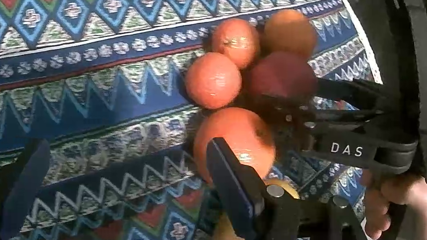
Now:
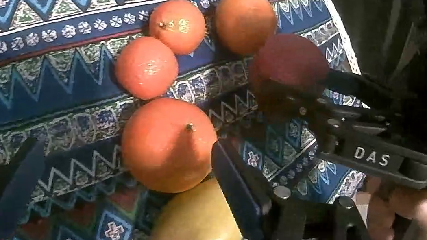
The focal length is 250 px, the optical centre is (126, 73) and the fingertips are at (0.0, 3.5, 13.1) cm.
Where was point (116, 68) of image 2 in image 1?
[185, 80]
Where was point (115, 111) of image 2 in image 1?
[182, 120]
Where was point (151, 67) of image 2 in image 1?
[222, 80]
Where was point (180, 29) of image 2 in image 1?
[242, 46]
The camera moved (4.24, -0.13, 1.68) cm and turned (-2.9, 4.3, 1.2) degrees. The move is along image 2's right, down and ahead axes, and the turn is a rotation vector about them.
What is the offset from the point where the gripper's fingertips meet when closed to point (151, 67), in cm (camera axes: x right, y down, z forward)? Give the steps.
Match in image 1: (222, 80)
Lens distortion: too large to triangulate
Estimated depth: about 17.4 cm
Right of the camera = (x - centre x) * depth / focal length = (151 - 126) * 17.4 / 250 = 1.7 cm
Down from the camera = (y - centre y) * depth / focal length = (67 - 73) * 17.4 / 250 = -0.4 cm
From the fingertips = (right, down, depth) - fingertips = (1.7, -0.4, 17.4) - (0.0, 3.5, 13.1) = (1.7, -3.9, 4.3) cm
Would the fingertips close on that exact spot? no
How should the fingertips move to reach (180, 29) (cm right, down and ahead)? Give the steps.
Match in image 1: (242, 46)
Lens distortion: too large to triangulate
Estimated depth: about 18.8 cm
Right of the camera: about 4.2 cm
Down from the camera: about -3.4 cm
From the fingertips = (right, down, depth) - fingertips = (4.2, -3.4, 18.8) - (0.0, 3.5, 13.1) = (4.2, -6.9, 5.7) cm
Would the fingertips close on that exact spot? no
